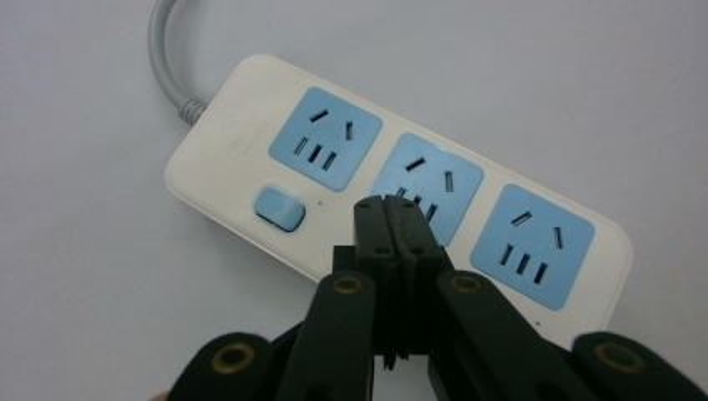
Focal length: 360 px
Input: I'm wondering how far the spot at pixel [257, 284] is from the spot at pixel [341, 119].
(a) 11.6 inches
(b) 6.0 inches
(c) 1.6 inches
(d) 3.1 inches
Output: d
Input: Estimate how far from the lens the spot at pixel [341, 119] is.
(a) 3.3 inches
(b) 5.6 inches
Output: b
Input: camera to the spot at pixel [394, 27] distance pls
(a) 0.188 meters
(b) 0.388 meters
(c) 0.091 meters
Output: a
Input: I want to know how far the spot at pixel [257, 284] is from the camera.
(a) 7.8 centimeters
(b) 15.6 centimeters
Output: b
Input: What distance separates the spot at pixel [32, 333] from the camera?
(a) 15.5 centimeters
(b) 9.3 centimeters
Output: a
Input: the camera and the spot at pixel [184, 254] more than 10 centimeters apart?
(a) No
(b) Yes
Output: b
